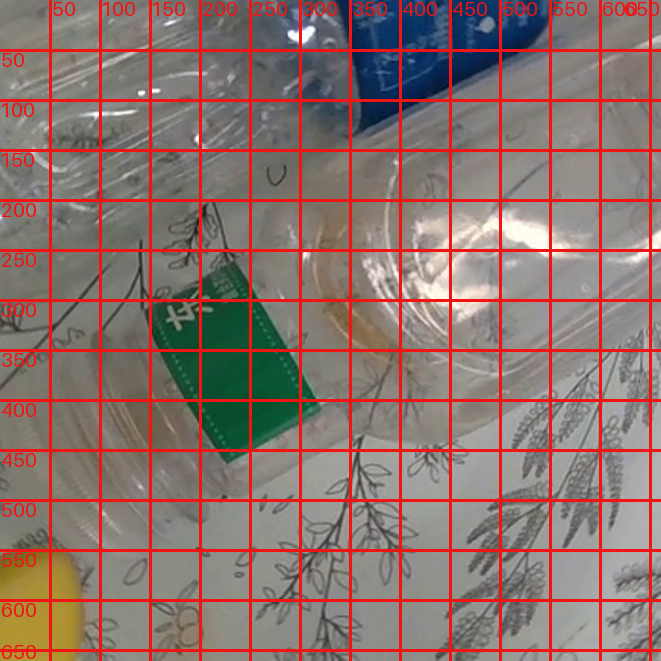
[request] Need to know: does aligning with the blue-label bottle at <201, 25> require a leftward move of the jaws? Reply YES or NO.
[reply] YES.
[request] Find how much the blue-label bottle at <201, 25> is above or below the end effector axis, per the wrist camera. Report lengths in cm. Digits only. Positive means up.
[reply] 6.2
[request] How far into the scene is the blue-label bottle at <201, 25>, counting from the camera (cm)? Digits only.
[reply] 11.2
